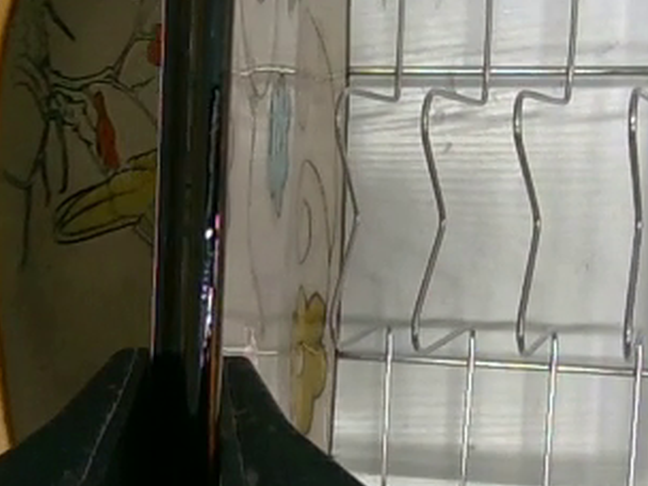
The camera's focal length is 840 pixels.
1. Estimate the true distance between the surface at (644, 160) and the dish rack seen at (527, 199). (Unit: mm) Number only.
45
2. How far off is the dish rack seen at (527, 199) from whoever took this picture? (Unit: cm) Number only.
33.9
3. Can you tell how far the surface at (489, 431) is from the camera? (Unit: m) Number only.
0.347
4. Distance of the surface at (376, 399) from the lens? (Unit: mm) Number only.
348
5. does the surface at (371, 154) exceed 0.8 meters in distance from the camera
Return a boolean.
false
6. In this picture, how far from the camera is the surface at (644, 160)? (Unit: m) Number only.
0.335
